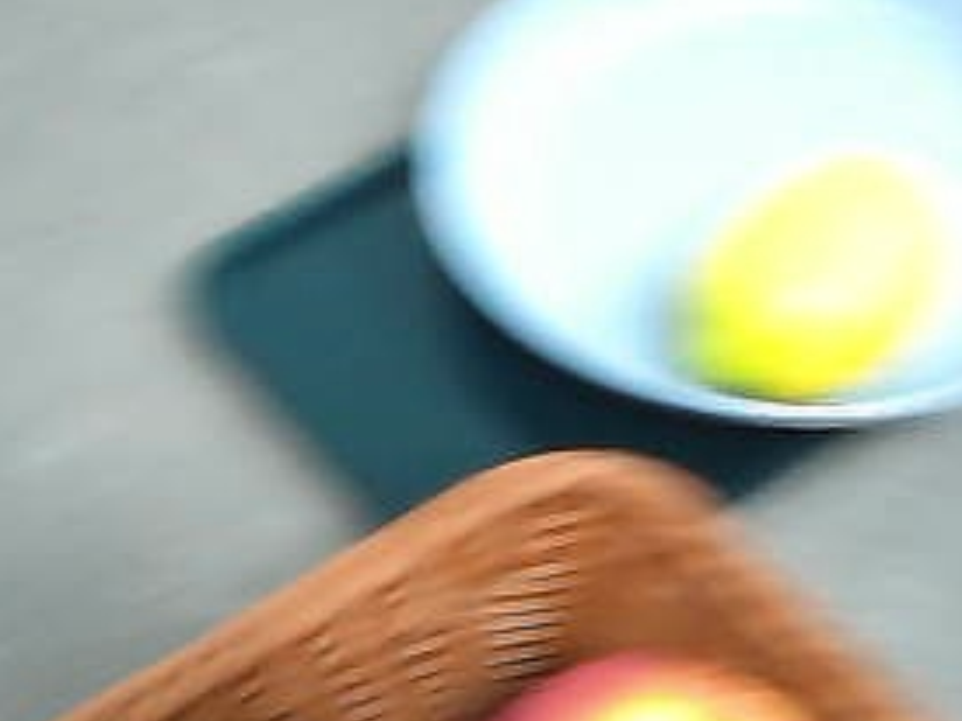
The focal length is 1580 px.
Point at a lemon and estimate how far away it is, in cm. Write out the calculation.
Pixel: (823, 274)
Edges: (719, 382), (922, 179)
Size in pixels = √((922 − 719)² + (382 − 179)²) = 287 px
Physical size ≈ 7.7 cm
Distance from the camera = focal length × physical size / size in pixels = 1580 × 7.7 / 287 = 42.4 cm
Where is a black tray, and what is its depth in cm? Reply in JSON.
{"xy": [334, 306], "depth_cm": 47.9}
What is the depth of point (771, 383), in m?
0.42
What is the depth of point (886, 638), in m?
0.41
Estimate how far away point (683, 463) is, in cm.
44.0
